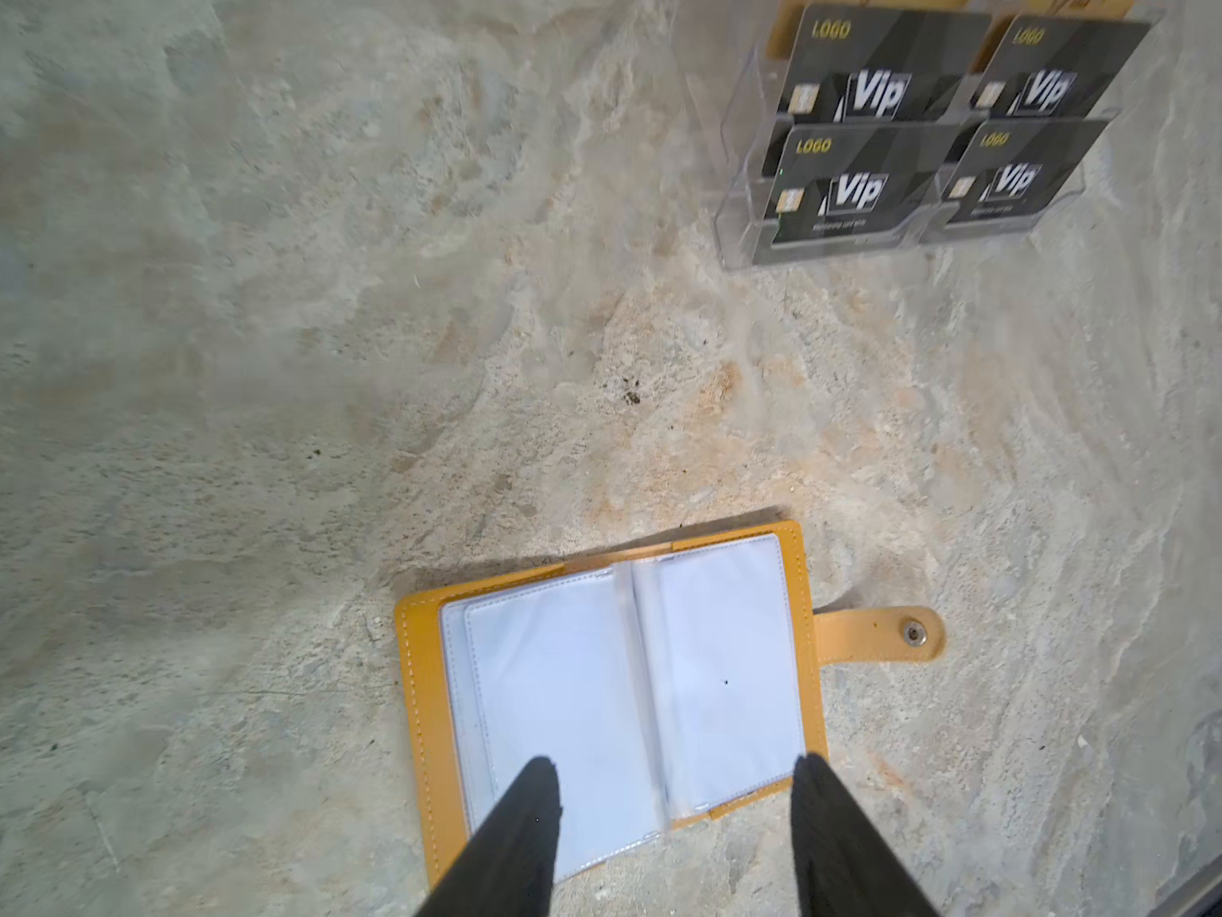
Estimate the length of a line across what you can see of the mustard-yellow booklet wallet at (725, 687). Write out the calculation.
Physical size ≈ 19.9 cm
Opposite edges: (414, 751), (942, 643)
Size in pixels = √((942 − 414)² + (751 − 643)²) = 539 px
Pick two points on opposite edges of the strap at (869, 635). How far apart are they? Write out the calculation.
Physical size ≈ 5.1 cm
Opposite edges: (815, 637), (944, 633)
Size in pixels = √((944 − 815)² + (637 − 633)²) = 129 px
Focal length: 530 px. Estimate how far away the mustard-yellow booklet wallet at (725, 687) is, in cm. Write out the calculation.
Depth = focal length × physical size / size in pixels = 530 × 19.9 / 539 = 19.6 cm
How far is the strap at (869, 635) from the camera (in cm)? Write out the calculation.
Depth = focal length × physical size / size in pixels = 530 × 5.1 / 129 = 21.0 cm
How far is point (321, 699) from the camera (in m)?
0.17
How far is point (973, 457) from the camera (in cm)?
27.1
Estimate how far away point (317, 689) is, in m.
0.17
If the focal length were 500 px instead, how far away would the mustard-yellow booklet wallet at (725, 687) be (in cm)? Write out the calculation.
Depth = focal length × physical size / size in pixels = 500 × 19.9 / 539 = 18.5 cm
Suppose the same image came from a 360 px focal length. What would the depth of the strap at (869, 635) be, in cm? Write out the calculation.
Depth = focal length × physical size / size in pixels = 360 × 5.1 / 129 = 14.2 cm
